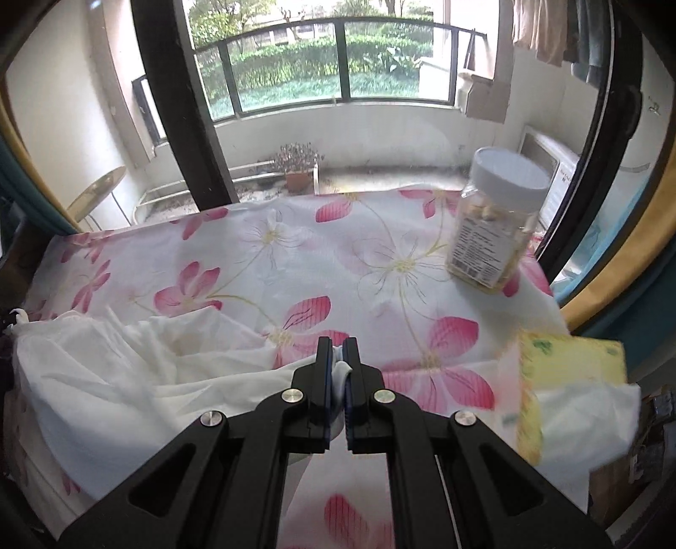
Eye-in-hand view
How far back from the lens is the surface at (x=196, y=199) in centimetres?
roughly 40.3 cm
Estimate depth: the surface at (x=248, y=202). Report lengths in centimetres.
roughly 32.7 cm
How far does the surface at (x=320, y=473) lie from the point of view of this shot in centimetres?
roughly 13.6 cm
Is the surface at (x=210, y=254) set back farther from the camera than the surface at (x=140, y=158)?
no
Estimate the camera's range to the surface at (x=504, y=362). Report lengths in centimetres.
roughly 15.2 cm
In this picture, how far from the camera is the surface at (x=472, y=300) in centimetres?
roughly 20.3 cm
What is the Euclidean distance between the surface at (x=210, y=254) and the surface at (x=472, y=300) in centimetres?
roughly 27.7 cm
